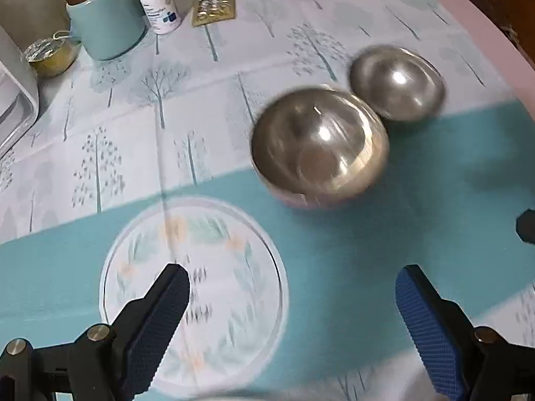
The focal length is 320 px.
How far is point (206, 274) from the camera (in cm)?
29.3
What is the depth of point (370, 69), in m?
0.329
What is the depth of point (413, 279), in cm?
10.2
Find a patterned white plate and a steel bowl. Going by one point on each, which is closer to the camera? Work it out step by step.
Patterned white plate: at (232, 326), depth ≈ 27.2 cm
Steel bowl: at (317, 142), depth ≈ 30.9 cm
Depths: 27.2 < 30.9
Answer: patterned white plate
